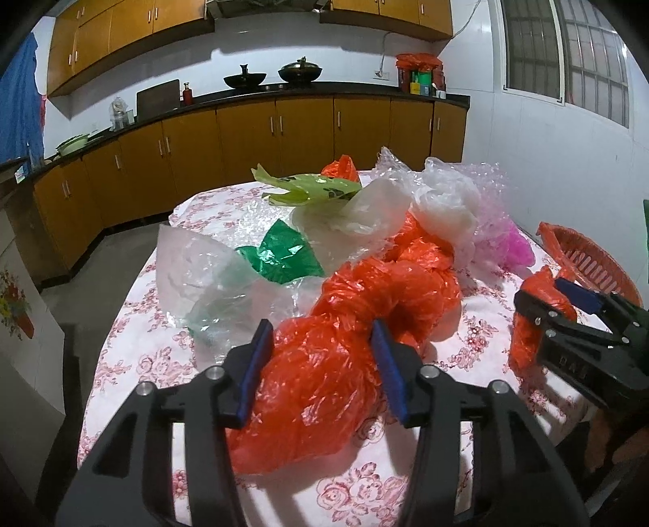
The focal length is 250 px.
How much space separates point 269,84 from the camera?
1.618 metres

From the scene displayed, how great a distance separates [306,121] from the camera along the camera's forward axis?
142.8 cm

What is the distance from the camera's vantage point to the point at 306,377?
8.6 centimetres

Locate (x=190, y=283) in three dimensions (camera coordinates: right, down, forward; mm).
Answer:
(-80, 12, 134)

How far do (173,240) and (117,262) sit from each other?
159.7cm

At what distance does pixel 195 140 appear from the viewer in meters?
1.308

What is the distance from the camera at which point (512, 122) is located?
1161mm

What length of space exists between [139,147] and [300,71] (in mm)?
1213

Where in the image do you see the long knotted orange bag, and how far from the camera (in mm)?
[364,307], 113 mm

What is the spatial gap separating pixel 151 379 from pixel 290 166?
64.40 inches

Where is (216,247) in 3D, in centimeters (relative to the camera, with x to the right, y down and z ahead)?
(-6.5, -1.0, 14.2)

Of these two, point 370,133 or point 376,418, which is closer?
point 376,418

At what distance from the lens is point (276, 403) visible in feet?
0.250

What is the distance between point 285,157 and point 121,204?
1.294 metres

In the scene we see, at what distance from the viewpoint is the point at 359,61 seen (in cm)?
164.2

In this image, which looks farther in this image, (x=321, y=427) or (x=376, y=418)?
(x=376, y=418)

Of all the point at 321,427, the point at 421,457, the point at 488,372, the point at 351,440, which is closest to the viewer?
the point at 421,457

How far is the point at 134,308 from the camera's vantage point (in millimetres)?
199
